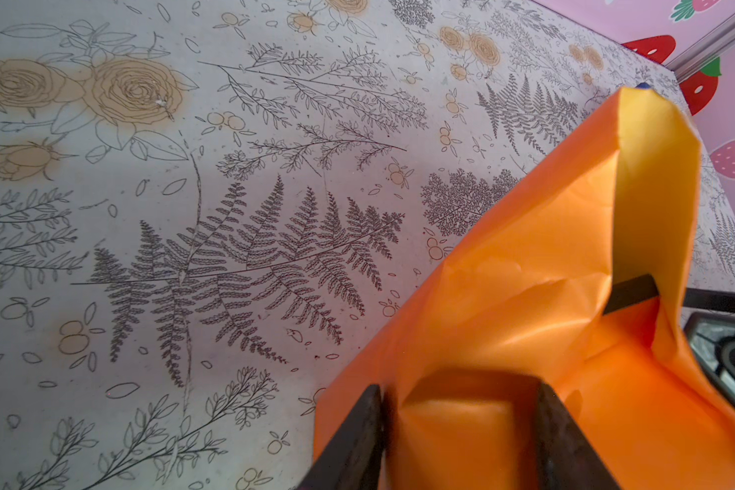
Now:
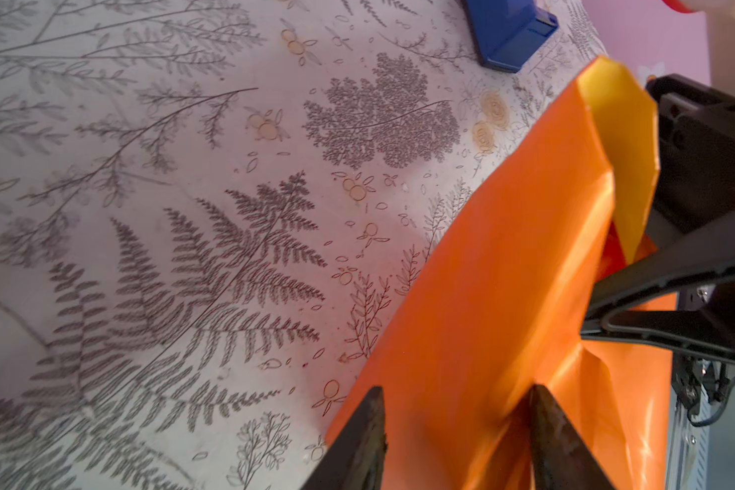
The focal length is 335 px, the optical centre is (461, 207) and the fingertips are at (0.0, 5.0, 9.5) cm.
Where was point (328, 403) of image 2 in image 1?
[311, 407]
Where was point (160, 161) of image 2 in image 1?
[324, 160]
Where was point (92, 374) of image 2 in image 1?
[202, 255]
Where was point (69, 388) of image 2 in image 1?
[187, 254]
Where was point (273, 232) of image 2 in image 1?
[359, 241]
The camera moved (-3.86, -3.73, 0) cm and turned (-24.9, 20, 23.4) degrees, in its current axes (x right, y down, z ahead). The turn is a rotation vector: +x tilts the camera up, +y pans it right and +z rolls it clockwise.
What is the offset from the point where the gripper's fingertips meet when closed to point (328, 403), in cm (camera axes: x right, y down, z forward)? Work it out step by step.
Match in image 1: (311, 407)
Lens distortion: small
Corrected for the turn = (311, 407) rotated by (24.9, -20, -23.4) degrees = (261, 326)
Disparity in y = 326 - 403 = -77 px
Pixels from centre = 326 - 207 = 119 px
Depth = (focal length * move down - pixels from centre * move ahead) / disparity = (335 * (-3.73) - 119 * 0) / (-77) = (-1249.55 - 0) / (-77) = -1249.55 / (-77) = 16.2 cm
Right of the camera ~ -6.4 cm
Down from the camera ~ 8.8 cm
Offset = (right, down, depth) - fingertips = (-6.4, 8.8, 16.2) - (0.0, 5.0, 9.5) = (-6.4, 3.8, 6.7) cm
Would closing now pinch that exact spot? no
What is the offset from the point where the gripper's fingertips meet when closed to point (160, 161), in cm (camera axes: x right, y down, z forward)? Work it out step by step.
Match in image 1: (324, 160)
Lens distortion: small
Corrected for the turn = (324, 160) rotated by (24.9, -20, -23.4) degrees = (71, 78)
Disparity in x = 71 - 160 = -89 px
Pixels from centre = 71 - 461 = -390 px
Depth = (focal length * move right - pixels from centre * move ahead) / disparity = (335 * (-3.86) - (-390) * 0) / (-89) = (-1293.1 - 0) / (-89) = -1293.1 / (-89) = 14.5 cm
Right of the camera = (x - centre x) * depth / focal length = (160 - 461) * 14.5 / 335 = -13.0 cm
Down from the camera = (y - centre y) * depth / focal length = (161 - 207) * 14.5 / 335 = -2.0 cm
Offset = (right, down, depth) - fingertips = (-13.0, -2.0, 14.5) - (0.0, 5.0, 9.5) = (-13.0, -7.0, 5.0) cm
Would closing now pinch that exact spot? no
